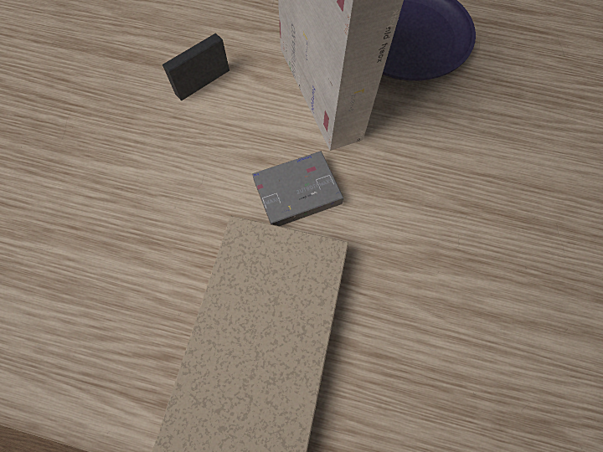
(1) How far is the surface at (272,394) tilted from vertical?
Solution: About 90°.
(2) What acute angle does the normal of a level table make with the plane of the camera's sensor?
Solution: About 69°.
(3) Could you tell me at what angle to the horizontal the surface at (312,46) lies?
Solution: About 90°.
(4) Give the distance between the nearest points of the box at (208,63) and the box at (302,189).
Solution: About 11.9 centimetres.
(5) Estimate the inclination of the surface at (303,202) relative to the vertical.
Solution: About 90°.
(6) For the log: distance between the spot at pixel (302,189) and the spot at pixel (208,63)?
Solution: About 16.2 centimetres.
